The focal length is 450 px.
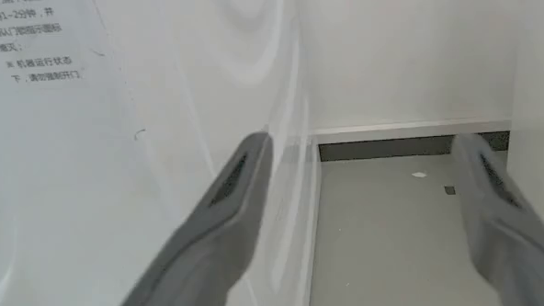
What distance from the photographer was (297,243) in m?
0.553

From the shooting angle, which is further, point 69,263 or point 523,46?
point 523,46

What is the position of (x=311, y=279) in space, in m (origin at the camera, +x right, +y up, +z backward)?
(0.054, -0.171, -0.628)

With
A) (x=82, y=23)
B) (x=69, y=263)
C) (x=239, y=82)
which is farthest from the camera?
(x=239, y=82)

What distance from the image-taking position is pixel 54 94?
8.31 inches

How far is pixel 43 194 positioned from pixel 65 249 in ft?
0.132

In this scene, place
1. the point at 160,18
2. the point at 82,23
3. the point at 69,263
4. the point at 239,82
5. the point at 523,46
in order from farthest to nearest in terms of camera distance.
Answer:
the point at 523,46 → the point at 239,82 → the point at 69,263 → the point at 160,18 → the point at 82,23

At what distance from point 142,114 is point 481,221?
170 mm

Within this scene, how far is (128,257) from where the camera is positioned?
271 millimetres

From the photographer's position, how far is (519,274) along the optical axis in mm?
72

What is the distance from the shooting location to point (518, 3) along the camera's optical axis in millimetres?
622

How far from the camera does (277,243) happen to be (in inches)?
18.09

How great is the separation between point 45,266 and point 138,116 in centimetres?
12.6

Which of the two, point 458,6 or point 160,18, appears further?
point 458,6

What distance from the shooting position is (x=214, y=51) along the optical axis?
316 mm

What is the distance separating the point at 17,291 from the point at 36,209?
7.9 cm

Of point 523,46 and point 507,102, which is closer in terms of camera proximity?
point 523,46

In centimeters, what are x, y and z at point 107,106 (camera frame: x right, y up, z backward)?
(-7.0, 2.1, -21.1)

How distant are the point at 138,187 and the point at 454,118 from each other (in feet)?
2.147

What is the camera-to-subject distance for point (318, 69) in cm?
75.5

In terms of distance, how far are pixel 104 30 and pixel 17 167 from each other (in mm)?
91

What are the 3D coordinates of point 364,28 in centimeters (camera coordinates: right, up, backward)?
(14.5, 20.0, -69.9)

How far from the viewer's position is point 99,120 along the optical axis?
216 mm
